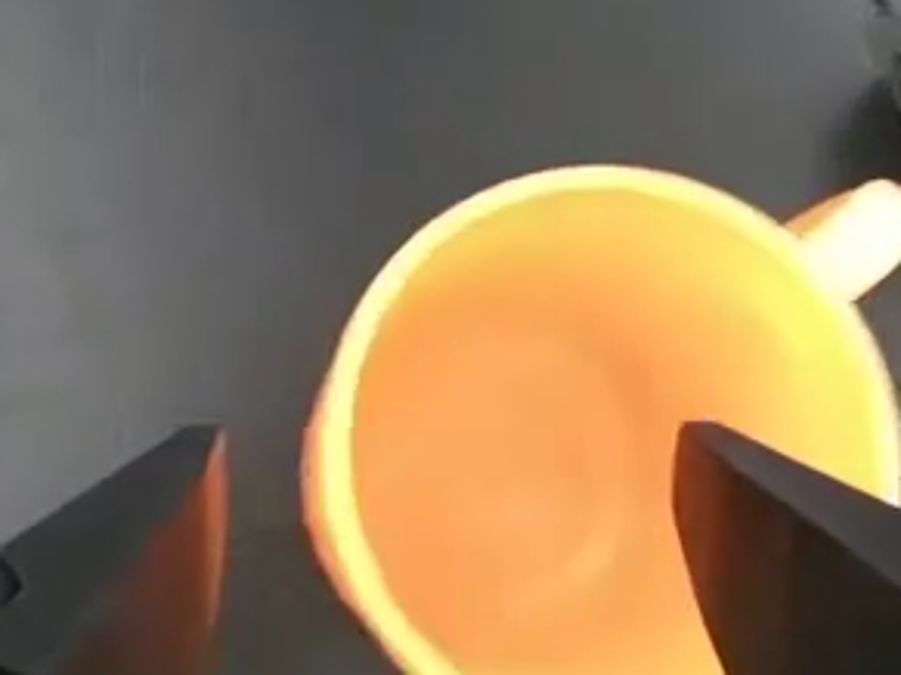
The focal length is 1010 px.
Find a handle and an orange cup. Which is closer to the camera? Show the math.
Handle: pixel (862, 230), depth ≈ 15.6 cm
Orange cup: pixel (496, 571), depth ≈ 20.5 cm
Depths: 15.6 < 20.5
Answer: handle
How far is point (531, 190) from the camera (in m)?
0.141
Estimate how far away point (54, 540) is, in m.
0.076
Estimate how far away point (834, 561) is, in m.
0.076
